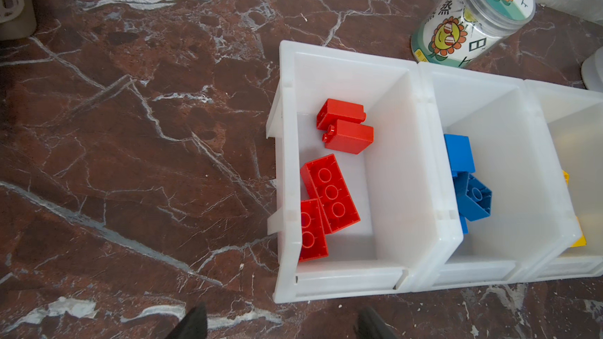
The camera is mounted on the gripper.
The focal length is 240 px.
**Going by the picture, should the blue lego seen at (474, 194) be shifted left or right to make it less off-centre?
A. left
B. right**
A

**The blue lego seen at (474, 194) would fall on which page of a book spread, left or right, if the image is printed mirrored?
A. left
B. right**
A

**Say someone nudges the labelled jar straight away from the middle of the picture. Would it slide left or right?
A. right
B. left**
A

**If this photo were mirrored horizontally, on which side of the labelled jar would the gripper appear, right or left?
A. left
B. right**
B

